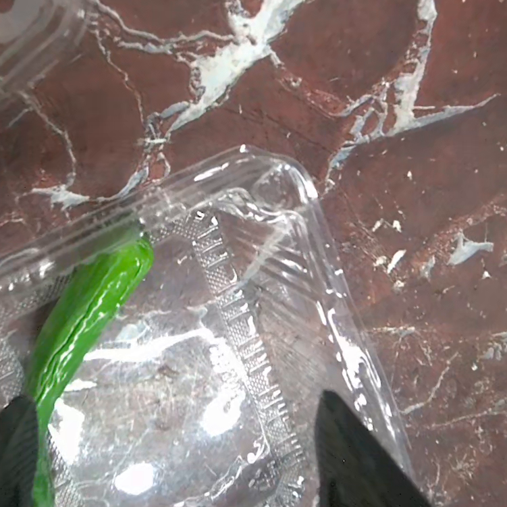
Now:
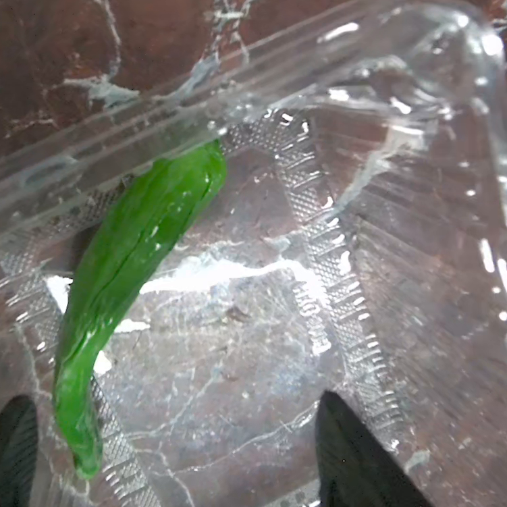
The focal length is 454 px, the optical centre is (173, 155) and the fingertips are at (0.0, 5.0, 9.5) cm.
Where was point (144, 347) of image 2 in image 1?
[91, 402]
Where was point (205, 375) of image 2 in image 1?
[142, 426]
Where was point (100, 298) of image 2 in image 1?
[57, 359]
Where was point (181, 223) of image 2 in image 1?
[119, 298]
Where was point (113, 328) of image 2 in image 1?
[65, 387]
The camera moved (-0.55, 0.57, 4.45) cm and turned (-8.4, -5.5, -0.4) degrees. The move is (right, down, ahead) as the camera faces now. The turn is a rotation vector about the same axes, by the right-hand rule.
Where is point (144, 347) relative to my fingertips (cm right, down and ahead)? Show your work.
Match in image 1: (91, 402)
Lens distortion: small, but non-square pixels can throw off triangulation
Estimated depth ≈ 14.1 cm
Right of the camera ≈ -0.9 cm
Down from the camera ≈ 5.6 cm
From the fingertips = (right, down, depth) − fingertips = (-0.9, 5.6, 14.1) − (0.0, 5.0, 9.5) = (-0.9, 0.6, 4.6) cm
If I closed now, would that point be between the fingertips? no
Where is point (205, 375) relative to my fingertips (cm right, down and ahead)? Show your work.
Match in image 1: (142, 426)
Lens distortion: small, but non-square pixels can throw off triangulation
Estimated depth ≈ 14.6 cm
Right of the camera ≈ 1.0 cm
Down from the camera ≈ 6.6 cm
From the fingertips = (right, down, depth) − fingertips = (1.0, 6.6, 14.6) − (0.0, 5.0, 9.5) = (1.0, 1.6, 5.1) cm
If I closed now, would that point be between the fingertips? no
